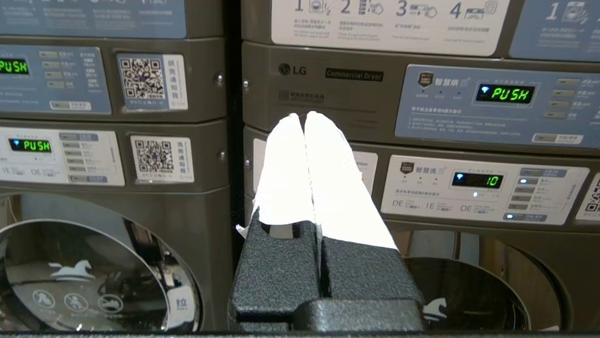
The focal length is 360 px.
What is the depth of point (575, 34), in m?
0.431
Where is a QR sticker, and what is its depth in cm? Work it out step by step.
Position in the image: (162, 151)
Edges: (134, 160), (192, 158)
Apparent size = √((192 − 134)² + (160 − 158)²) = 58 px
True size ≈ 9.8 cm
Depth = focal length × true size ÷ apparent size = 360 × 9.8 ÷ 58 = 60.8 cm
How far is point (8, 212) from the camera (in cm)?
68.3
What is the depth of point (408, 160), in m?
0.528
